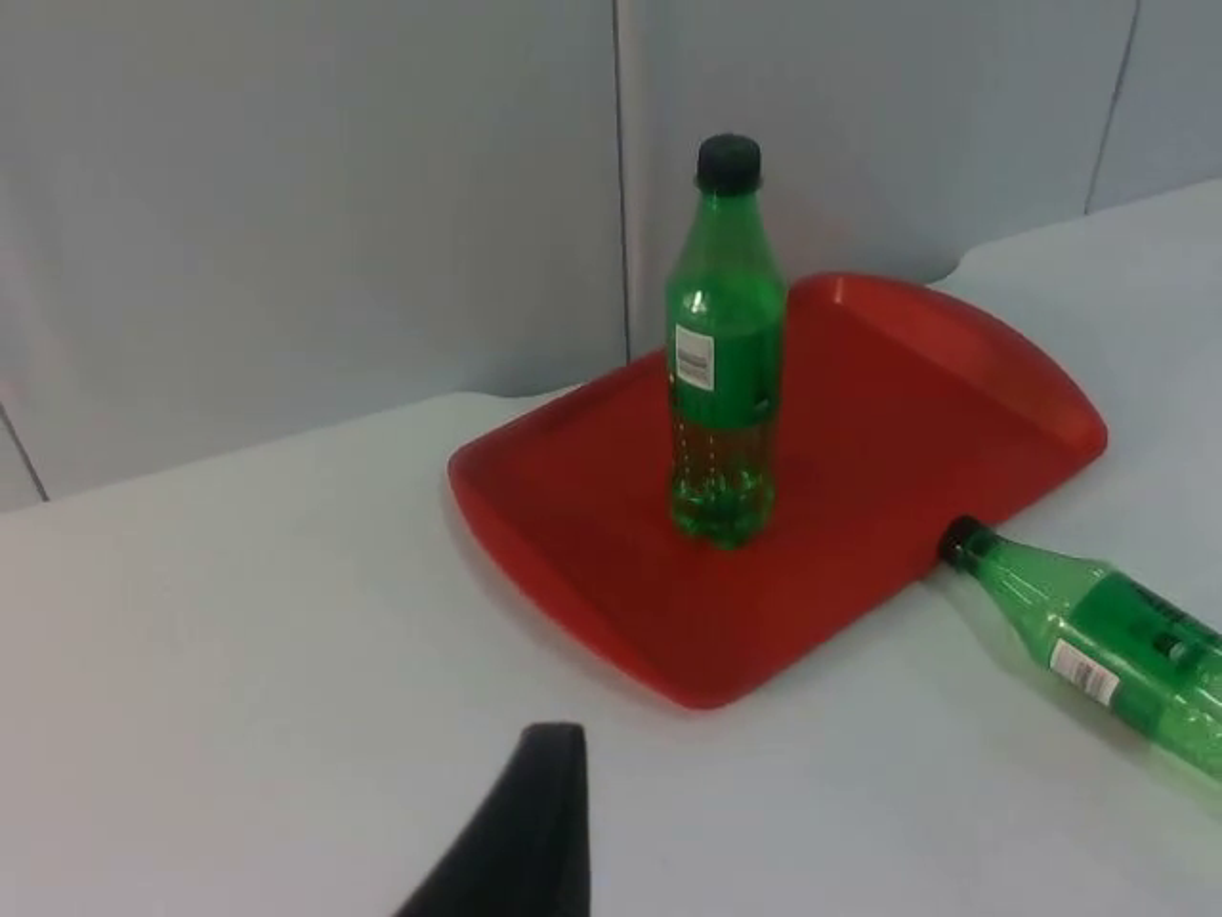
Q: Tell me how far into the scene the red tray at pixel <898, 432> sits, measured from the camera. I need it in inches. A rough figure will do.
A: 30 in
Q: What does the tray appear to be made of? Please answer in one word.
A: Plastic
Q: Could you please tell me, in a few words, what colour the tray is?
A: It is red
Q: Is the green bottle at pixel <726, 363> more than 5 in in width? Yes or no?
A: No
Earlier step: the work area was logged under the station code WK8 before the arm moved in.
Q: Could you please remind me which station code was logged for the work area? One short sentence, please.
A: The work area was logged under station code WK8.
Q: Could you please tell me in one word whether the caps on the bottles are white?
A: Black
